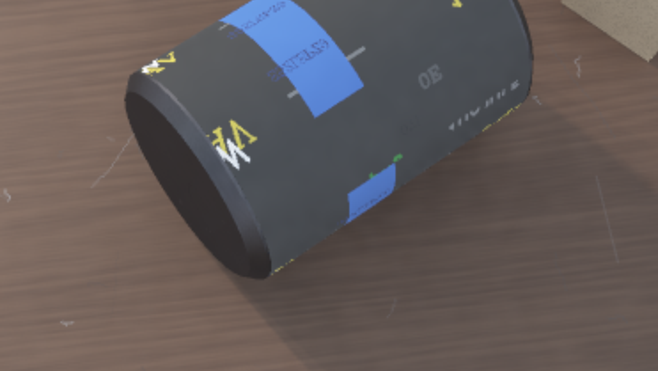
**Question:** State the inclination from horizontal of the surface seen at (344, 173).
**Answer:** 60°

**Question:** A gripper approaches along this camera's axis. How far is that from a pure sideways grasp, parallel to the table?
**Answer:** 64°

